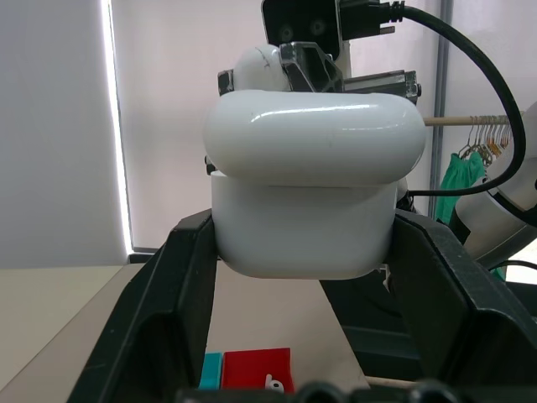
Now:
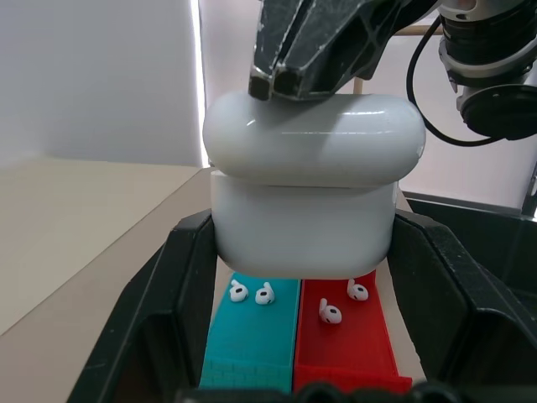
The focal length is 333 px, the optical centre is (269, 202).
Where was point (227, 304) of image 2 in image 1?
out of view
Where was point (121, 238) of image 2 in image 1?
[29, 355]
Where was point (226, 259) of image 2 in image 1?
on the gripper
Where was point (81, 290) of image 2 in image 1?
out of view
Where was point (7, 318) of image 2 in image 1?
out of view
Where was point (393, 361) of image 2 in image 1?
out of view
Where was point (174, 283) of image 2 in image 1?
on the gripper
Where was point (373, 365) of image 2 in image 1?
out of view
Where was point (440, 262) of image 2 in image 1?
on the gripper
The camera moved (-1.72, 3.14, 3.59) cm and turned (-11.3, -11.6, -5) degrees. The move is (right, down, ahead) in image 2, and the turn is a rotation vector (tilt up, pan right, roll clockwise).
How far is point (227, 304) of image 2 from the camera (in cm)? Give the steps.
Match in image 1: out of view, so can't triangulate
Depth by eye ≈ 30.7 cm
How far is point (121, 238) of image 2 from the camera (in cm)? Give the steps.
Match in image 1: (29, 355)
Lens distortion: too large to triangulate
Depth by eye ≈ 45.9 cm
